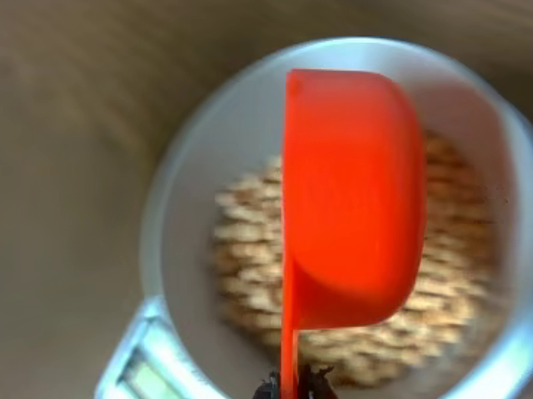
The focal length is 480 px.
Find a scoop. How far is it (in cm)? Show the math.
Pixel: (352, 136)
Endpoints: (282, 245), (421, 246)
Apparent span = √((421 − 282)² + (246 − 245)²) = 139 px
True span ≈ 2.9 cm
Depth = focal length × true span ÷ apparent span = 480 × 2.9 ÷ 139 = 10.0 cm
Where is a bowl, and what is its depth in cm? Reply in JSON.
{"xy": [228, 140], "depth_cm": 17.8}
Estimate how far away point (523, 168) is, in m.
0.124
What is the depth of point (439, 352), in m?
0.155
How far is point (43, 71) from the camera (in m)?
0.345
